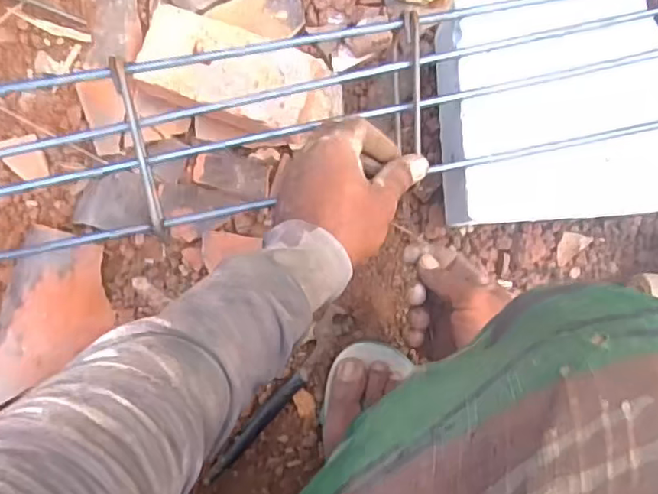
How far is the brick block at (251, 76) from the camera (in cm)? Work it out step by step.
Opposite edges: (144, 38), (343, 112)
Real size ≈ 20.5 cm
Apparent size = √((343 - 144)² + (112 - 38)²) = 212 px
Focal length ≈ 600 px
Depth = focal length · real size / apparent size = 600 · 20.5 / 212 = 58.0 cm
